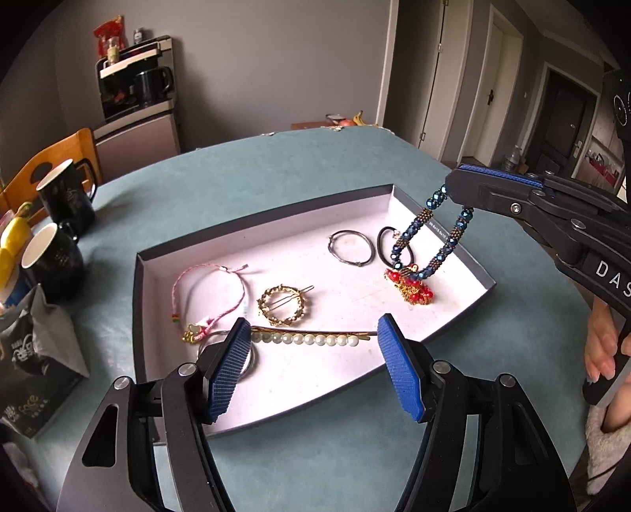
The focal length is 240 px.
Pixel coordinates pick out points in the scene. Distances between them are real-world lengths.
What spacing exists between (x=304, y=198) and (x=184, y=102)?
1175mm

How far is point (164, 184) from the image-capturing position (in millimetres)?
342

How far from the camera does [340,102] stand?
131.7 cm

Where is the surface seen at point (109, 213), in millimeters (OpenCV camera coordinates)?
(-345, -80, 292)

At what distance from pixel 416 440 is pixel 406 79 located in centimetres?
250.6

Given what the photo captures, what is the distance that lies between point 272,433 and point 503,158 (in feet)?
13.26

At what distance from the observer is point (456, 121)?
1.78 meters

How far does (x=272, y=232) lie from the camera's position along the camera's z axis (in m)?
0.25

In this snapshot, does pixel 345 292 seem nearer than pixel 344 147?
Yes

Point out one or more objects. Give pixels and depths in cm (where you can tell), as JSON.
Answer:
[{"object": "grey ring", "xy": [351, 247]}, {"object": "gold round clip", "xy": [282, 305], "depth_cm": 20.3}, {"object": "black hair tie", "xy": [385, 242]}, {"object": "pink cord bracelet", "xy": [213, 292]}, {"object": "red bead ornament", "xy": [412, 288], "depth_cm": 20.8}, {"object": "tissue pack", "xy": [32, 370]}]

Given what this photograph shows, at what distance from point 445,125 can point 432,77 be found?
0.51 meters

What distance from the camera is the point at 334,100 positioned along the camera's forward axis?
1288 mm

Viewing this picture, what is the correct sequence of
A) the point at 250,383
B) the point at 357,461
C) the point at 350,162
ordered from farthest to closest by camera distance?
the point at 350,162 > the point at 250,383 > the point at 357,461

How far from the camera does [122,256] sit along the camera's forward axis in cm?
23.3

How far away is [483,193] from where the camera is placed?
0.298 feet

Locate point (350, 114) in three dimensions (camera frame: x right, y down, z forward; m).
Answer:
(0.232, -0.983, 1.405)

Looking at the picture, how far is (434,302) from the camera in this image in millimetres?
211

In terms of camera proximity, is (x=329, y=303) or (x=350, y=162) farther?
(x=350, y=162)
